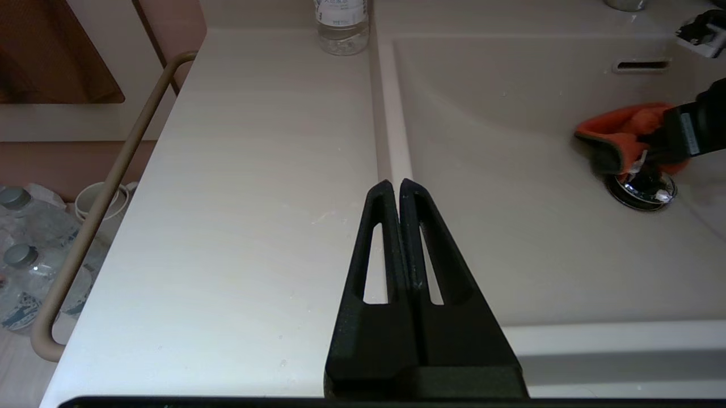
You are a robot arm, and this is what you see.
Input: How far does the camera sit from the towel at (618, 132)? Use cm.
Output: 41.8 centimetres
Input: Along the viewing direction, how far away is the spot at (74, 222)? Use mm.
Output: 668 millimetres
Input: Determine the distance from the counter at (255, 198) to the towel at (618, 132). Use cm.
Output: 41.2 centimetres
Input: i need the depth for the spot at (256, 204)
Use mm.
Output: 317 millimetres
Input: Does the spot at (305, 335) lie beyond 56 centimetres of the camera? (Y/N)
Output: N
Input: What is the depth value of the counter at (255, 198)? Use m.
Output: 0.322 metres
